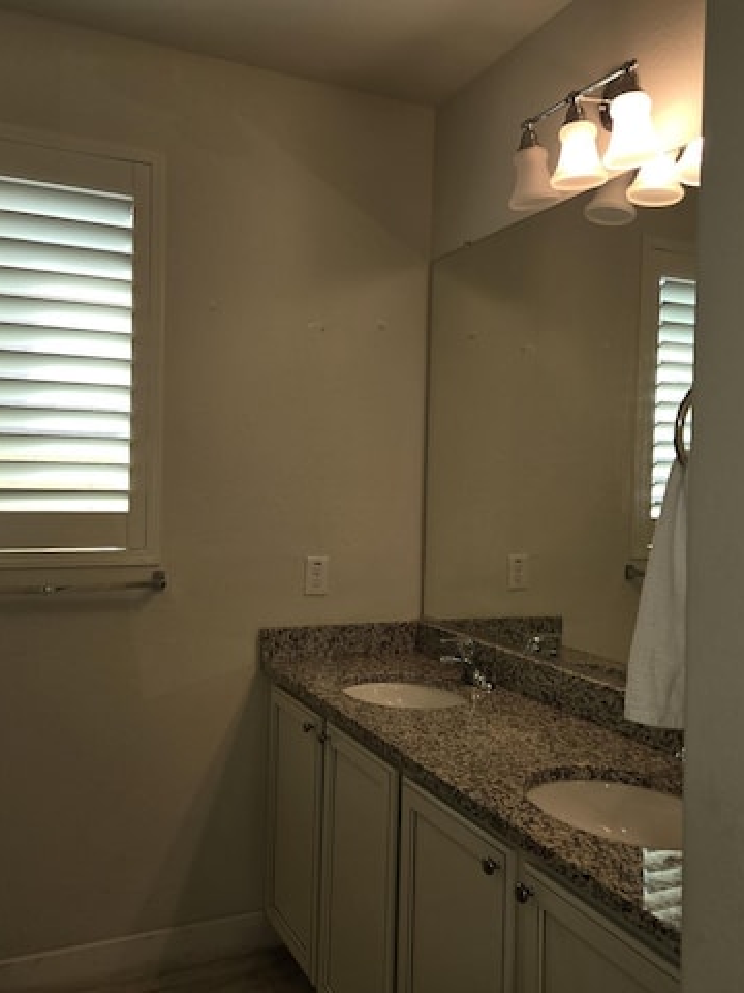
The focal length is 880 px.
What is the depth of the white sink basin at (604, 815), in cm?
163.4
